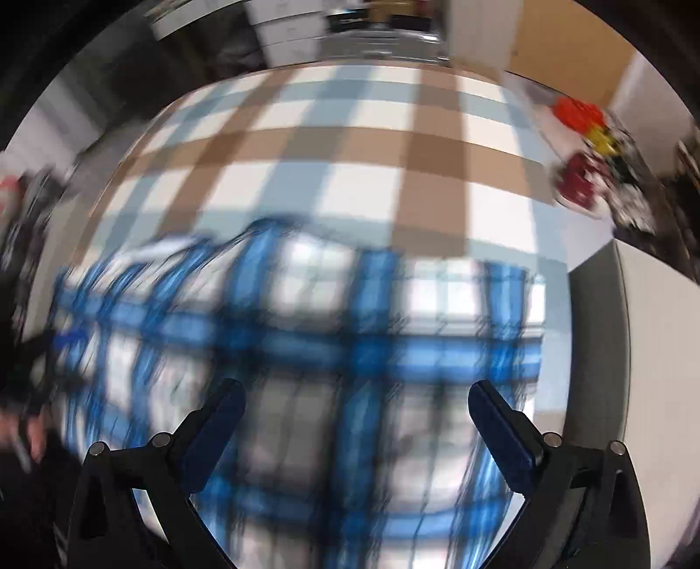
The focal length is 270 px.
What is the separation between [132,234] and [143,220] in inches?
1.01

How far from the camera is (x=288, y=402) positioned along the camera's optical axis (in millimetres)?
167

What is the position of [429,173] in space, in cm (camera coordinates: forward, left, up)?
(24.7, -7.5, 13.1)

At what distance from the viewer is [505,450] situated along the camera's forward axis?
7.1 cm

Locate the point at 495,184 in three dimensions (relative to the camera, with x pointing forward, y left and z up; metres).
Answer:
(0.238, -0.146, 0.124)

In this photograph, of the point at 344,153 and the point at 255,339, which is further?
the point at 344,153

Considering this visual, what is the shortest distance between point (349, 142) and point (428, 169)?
0.314 ft

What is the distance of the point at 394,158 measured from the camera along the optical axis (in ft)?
0.843

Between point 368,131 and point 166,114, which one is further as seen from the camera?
point 166,114

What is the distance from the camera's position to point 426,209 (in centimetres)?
23.5

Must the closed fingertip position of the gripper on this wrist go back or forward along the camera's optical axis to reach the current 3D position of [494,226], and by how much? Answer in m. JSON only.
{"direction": "forward", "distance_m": 0.095}

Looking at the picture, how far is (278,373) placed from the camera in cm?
17.3

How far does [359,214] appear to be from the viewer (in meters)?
0.240

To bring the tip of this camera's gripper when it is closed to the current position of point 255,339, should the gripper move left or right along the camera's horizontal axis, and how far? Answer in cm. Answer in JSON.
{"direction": "left", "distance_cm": 7.2}

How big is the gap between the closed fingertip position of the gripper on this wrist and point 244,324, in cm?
10.1

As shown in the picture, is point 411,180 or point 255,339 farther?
point 411,180

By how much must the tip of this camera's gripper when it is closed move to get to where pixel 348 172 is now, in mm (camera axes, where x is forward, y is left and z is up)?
(128, 9, 171)

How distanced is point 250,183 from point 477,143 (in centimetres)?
26.7

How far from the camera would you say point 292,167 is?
0.880 feet

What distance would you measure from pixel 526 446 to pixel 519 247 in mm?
209

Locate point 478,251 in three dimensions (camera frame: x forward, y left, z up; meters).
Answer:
(0.219, -0.109, 0.045)

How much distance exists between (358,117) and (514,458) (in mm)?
360

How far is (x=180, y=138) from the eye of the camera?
328mm

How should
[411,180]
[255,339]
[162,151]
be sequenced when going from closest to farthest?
[255,339] < [411,180] < [162,151]

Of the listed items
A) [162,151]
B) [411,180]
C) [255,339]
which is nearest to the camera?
[255,339]

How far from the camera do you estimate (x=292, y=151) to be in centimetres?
27.7

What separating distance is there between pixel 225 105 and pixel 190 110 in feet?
0.358
